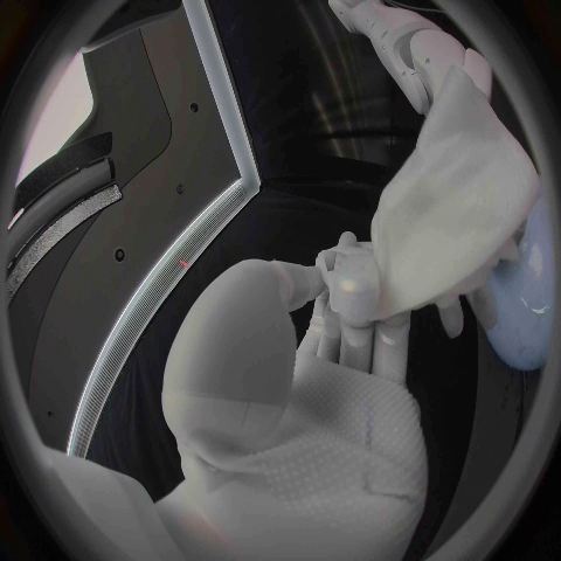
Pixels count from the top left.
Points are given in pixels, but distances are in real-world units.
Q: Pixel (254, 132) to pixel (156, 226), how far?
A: 1107 mm.
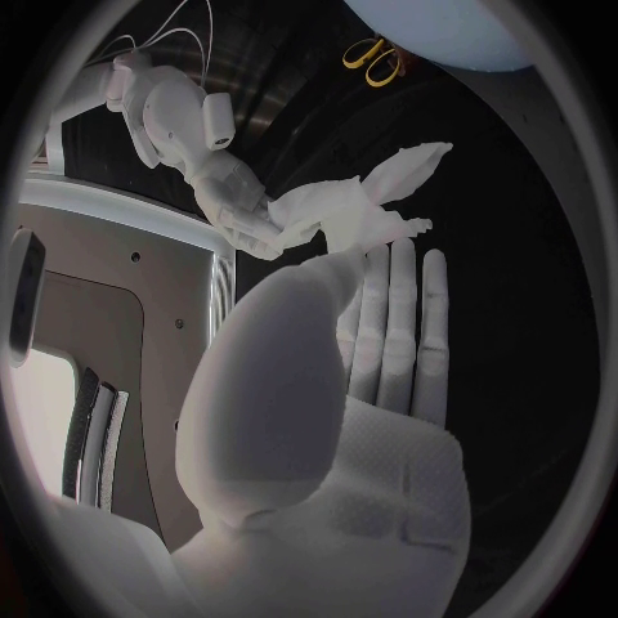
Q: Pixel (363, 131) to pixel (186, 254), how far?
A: 1409 mm.
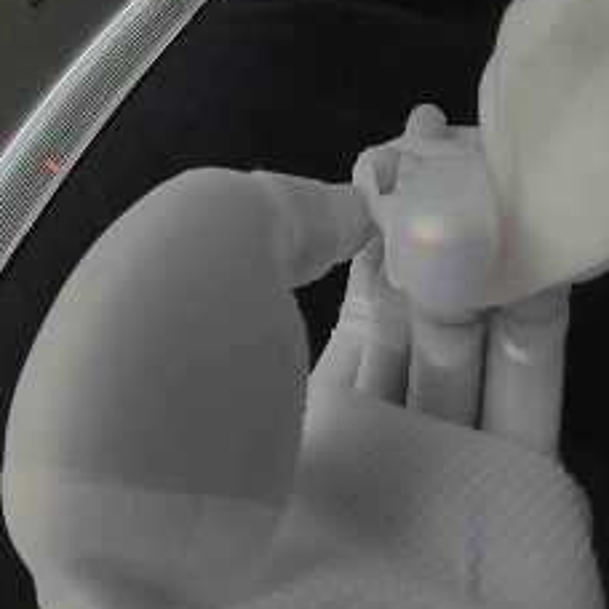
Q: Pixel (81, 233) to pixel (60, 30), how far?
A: 573 mm.
